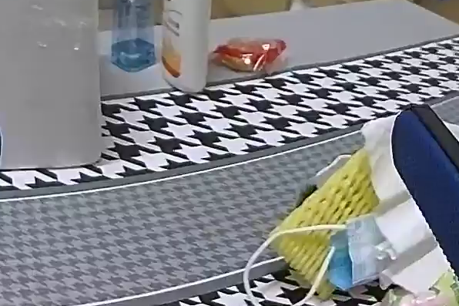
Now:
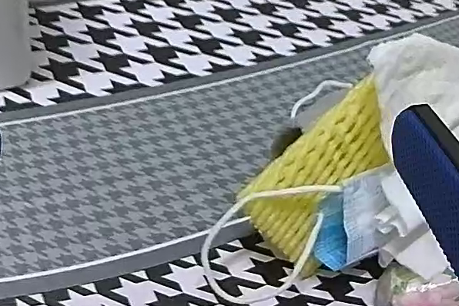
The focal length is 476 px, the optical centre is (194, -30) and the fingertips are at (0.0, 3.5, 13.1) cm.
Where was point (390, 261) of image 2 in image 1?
[389, 284]
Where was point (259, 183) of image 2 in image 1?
[284, 224]
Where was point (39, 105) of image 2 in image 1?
[109, 178]
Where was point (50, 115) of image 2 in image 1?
[119, 185]
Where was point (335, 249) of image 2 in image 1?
[344, 274]
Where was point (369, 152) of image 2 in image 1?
[367, 202]
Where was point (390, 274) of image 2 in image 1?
[389, 293]
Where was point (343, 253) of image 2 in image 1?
[349, 276]
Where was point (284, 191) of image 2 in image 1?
[304, 229]
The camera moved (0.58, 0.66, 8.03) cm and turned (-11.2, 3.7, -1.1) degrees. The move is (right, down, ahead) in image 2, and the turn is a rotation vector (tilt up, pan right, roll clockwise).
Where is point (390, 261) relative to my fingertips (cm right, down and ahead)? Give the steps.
In image 1: (389, 284)
Lens distortion: too large to triangulate
Depth by eye ~ 17.2 cm
Right of the camera ~ 8.9 cm
Down from the camera ~ 13.2 cm
Offset = (right, down, depth) - fingertips = (8.9, 13.2, 17.2) - (0.0, 3.5, 13.1) = (8.9, 9.7, 4.1) cm
If I closed now, would that point be between the fingertips? no
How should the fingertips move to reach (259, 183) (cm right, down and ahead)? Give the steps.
In image 1: (284, 224)
Lens distortion: too large to triangulate
Depth by eye ~ 18.1 cm
Right of the camera ~ 2.6 cm
Down from the camera ~ 8.8 cm
Offset = (right, down, depth) - fingertips = (2.6, 8.8, 18.1) - (0.0, 3.5, 13.1) = (2.6, 5.3, 5.0) cm
If I closed now, would that point be between the fingertips? no
